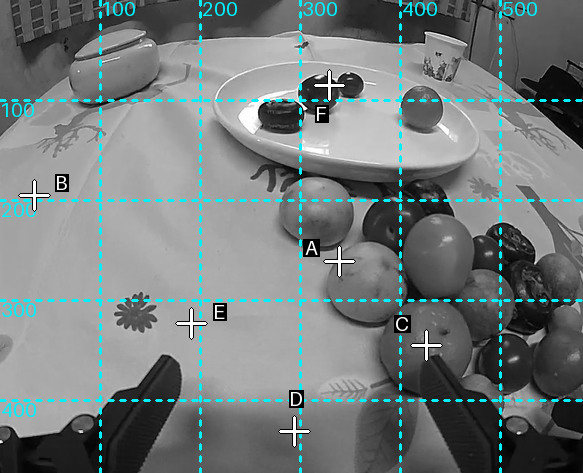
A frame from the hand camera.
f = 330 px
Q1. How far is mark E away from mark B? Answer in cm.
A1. 21

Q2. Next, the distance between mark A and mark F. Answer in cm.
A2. 22

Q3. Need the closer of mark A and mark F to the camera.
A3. mark A

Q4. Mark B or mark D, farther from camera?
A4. mark B

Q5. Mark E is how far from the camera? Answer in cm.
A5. 16

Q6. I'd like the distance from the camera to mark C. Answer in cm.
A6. 12

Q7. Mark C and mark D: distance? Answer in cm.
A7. 7

